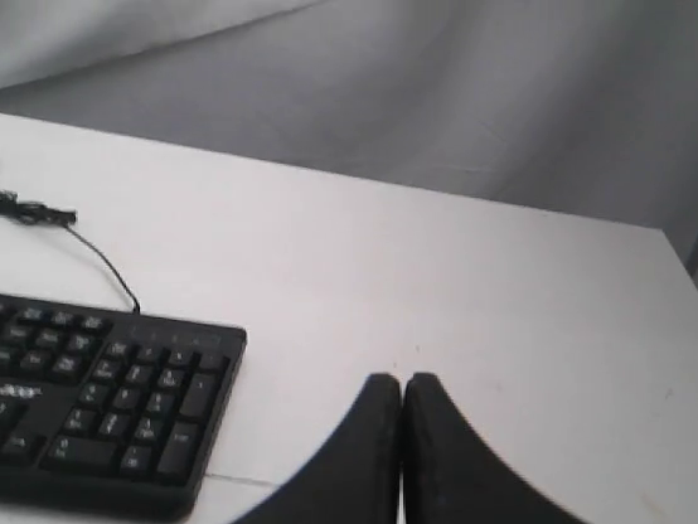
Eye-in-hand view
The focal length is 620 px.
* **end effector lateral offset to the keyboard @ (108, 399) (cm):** left 16.6
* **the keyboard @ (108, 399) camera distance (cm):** 36.8
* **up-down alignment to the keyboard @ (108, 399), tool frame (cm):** down 12.3
